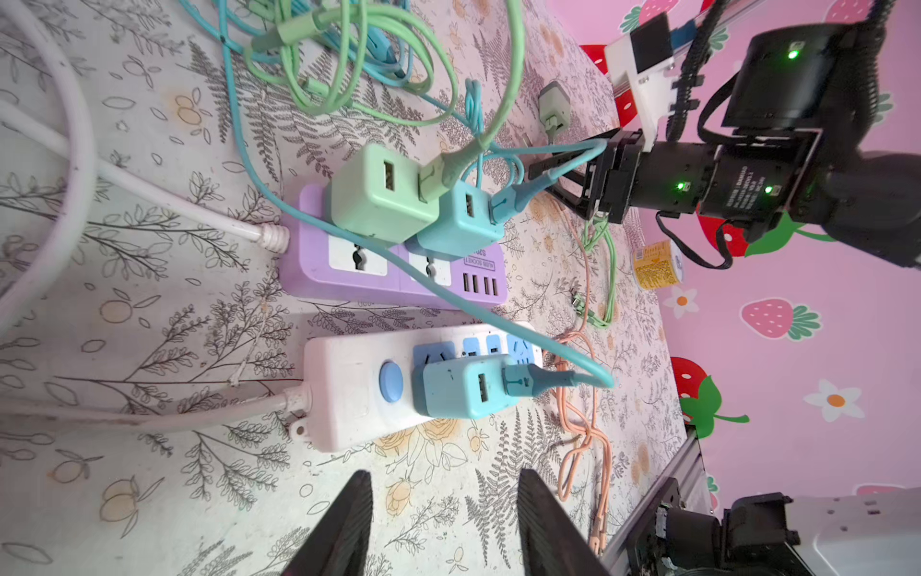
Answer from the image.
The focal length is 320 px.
Getting the fingertips onto the purple power strip at (308, 277) requires moving 6.4 cm left, 2.9 cm up and 8.2 cm forward.
From the fingertips, the distance to the white power strip at (350, 413) comes to 7.6 cm.
To reach the plug at (379, 209), the hand has to go left.
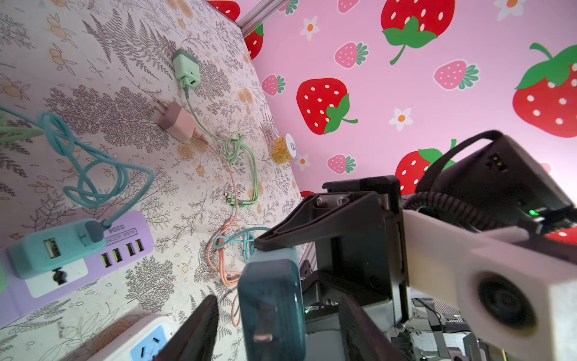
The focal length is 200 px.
Getting the fingertips onto the plug at (177, 122) requires moving 15.5 cm left, 3.4 cm up and 26.4 cm forward.
From the fingertips, the distance to the white power strip at (117, 349) comes to 19.7 cm.
To reach the purple power strip at (129, 229), the hand has to go left.
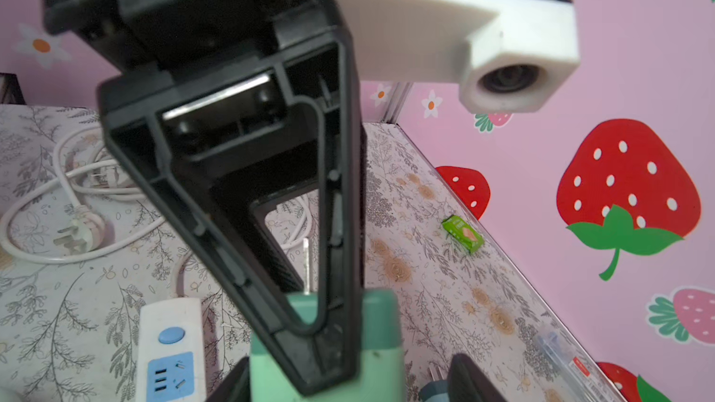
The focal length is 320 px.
From the fingertips, the distance to the plug at (86, 227) comes to 36.3 cm.
